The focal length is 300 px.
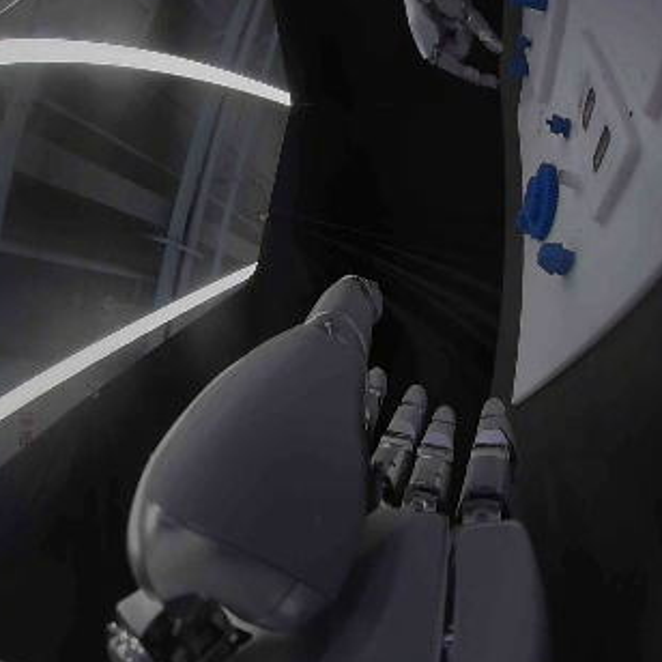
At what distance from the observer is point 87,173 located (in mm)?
1476

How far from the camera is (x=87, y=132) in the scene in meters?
1.426

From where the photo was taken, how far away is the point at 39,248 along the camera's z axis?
1295mm

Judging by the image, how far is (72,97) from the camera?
1235mm

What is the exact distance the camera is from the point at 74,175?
138.8 cm

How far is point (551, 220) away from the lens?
0.537 ft
